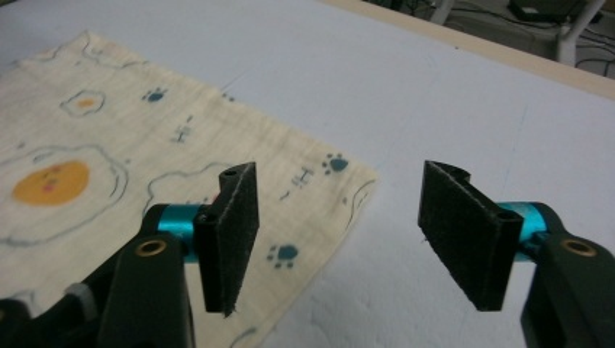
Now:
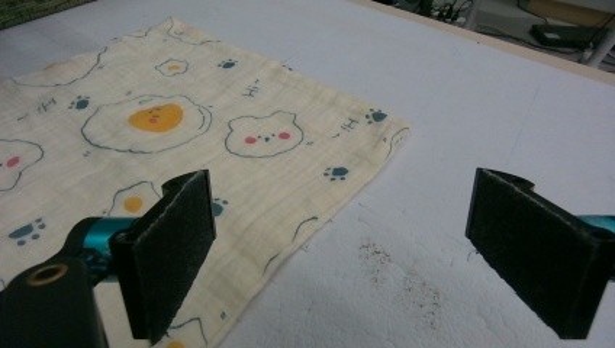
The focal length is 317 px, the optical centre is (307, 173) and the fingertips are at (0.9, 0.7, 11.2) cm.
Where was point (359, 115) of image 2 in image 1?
[315, 162]
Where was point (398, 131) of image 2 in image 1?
[361, 186]
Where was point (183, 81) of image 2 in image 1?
[95, 124]
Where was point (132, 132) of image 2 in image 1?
[17, 209]
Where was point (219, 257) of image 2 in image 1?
out of view
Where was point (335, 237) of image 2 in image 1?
out of view
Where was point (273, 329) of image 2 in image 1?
out of view
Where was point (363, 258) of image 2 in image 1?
out of view
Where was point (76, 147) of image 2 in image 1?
out of view
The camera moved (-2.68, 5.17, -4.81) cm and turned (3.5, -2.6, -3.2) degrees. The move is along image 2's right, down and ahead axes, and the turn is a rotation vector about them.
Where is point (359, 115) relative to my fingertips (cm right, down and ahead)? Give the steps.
Same point in image 1: (315, 162)
Lens distortion: small
Without the rotation = (315, 162) rotated by (-3.5, 2.6, 3.2) degrees = (329, 182)
Disparity in y = 182 − 115 = 67 px
Pixels from centre = 182 − 173 = 9 px
Depth = (focal length × move down − pixels from centre × move ahead) ÷ disparity = (317 × 5.17 − 9 × (-4.81)) ÷ 67 = (1638.89 − (-43.29)) ÷ 67 = 1682.18 ÷ 67 = 25.1 cm
Right of the camera = (x − centre x) × depth ÷ focal length = (359 − 307) × 25.1 ÷ 317 = 4.1 cm
Down from the camera = (y − centre y) × depth ÷ focal length = (115 − 173) × 25.1 ÷ 317 = -4.6 cm
Offset = (right, down, depth) − fingertips = (4.1, -4.6, 25.1) − (0.9, 0.7, 11.2) = (3.2, -5.3, 13.9) cm
If I closed now, would that point be between the fingertips? no
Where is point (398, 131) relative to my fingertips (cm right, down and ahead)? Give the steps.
Same point in image 1: (361, 186)
Lens distortion: small
Without the rotation = (361, 186) rotated by (-3.5, 2.6, 3.2) degrees = (375, 209)
Disparity in y = 209 − 131 = 78 px
Pixels from centre = 209 − 173 = 36 px
Depth = (focal length × move down − pixels from centre × move ahead) ÷ disparity = (317 × 5.17 − 36 × (-4.81)) ÷ 78 = (1638.89 − (-173.16)) ÷ 78 = 1812.05 ÷ 78 = 23.2 cm
Right of the camera = (x − centre x) × depth ÷ focal length = (398 − 307) × 23.2 ÷ 317 = 6.7 cm
Down from the camera = (y − centre y) × depth ÷ focal length = (131 − 173) × 23.2 ÷ 317 = -3.1 cm
Offset = (right, down, depth) − fingertips = (6.7, -3.1, 23.2) − (0.9, 0.7, 11.2) = (5.8, -3.8, 12.0) cm
If I closed now, would that point be between the fingertips? no
